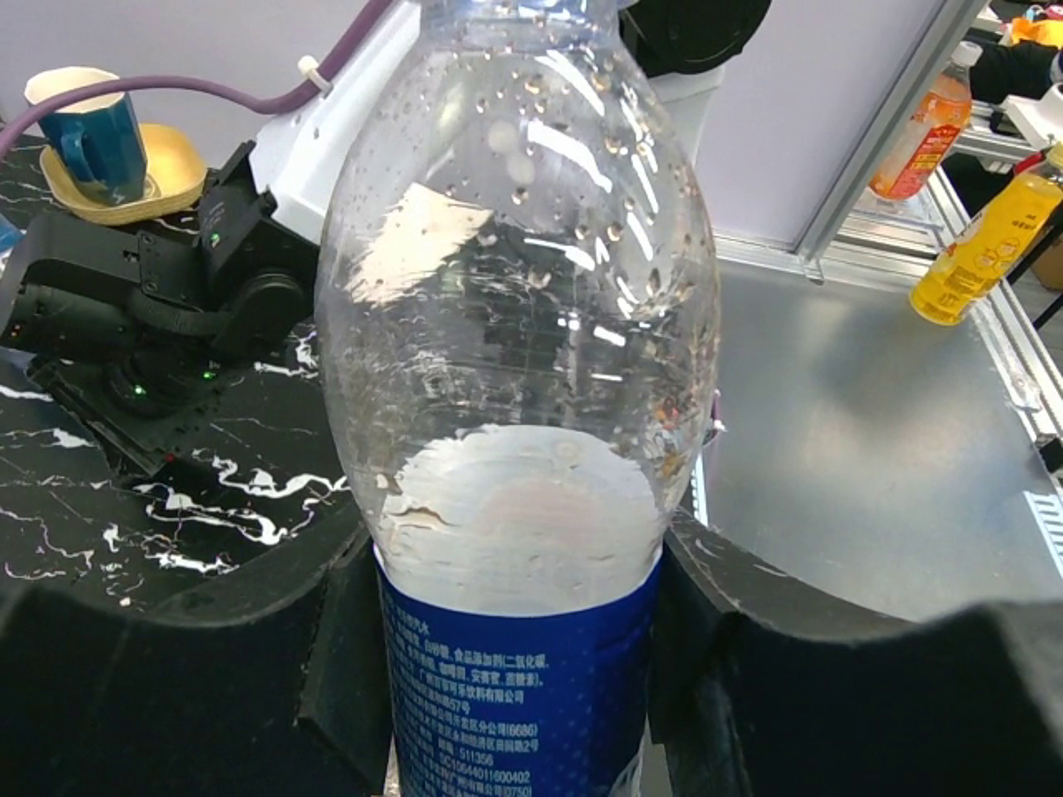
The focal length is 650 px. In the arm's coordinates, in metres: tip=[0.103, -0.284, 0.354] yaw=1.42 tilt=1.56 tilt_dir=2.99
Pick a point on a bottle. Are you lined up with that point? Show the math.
Bottle: pixel (519, 308)
Where the gripper would land, going straight down: (525, 488)
Offset right in the image ≈ -0.011 m
Offset up in the image ≈ -0.026 m, ignoring height (the point only appears above the landing spot because of the viewpoint)
Image right, in the arm's axes = (cos(yaw), sin(yaw)) = (cos(1.42), sin(1.42)) = (0.150, 0.989)
Image up, in the arm's axes = (-sin(yaw), cos(yaw)) = (-0.989, 0.150)
Move = offset right · image right + offset up · image up = -0.011 · (0.150, 0.989) + (-0.026) · (-0.989, 0.150) = (0.024, -0.015) m
Target = tip + move = (0.103, -0.284) + (0.024, -0.015) = (0.127, -0.299) m
Distance to move = √(0.024² + (-0.015)²) = 0.028 m
Lined up (within 0.02 m)? 0.028 ≥ 0.02, so no
